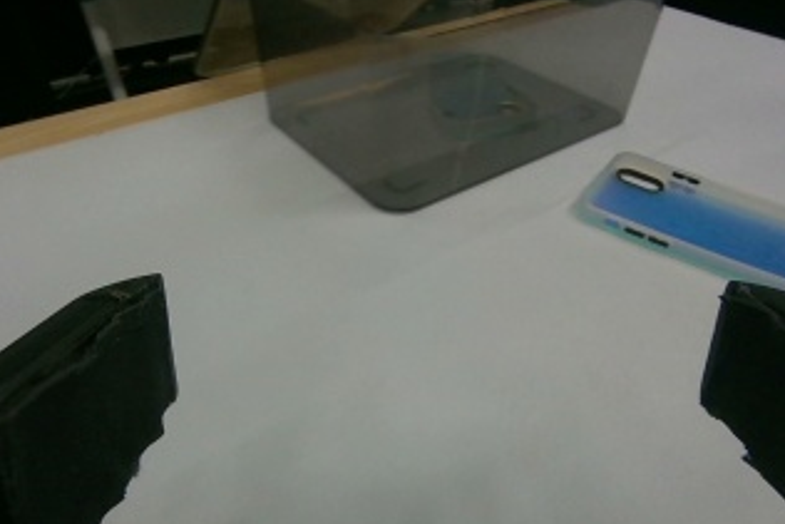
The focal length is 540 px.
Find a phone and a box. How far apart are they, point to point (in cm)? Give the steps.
Phone: pixel (721, 229), depth ≈ 30.5 cm
Box: pixel (440, 78), depth ≈ 26.5 cm
Difference in the image plane ≈ 17.8 cm
Depth difference = 30.5 − 26.5 = 4.0 cm
Distance = √(difference in the image plane² + depth difference²) = √(17.8² + 4.0²) = 18.2 cm
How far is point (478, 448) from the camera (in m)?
0.203
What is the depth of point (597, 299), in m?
0.262
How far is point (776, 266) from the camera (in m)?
0.281
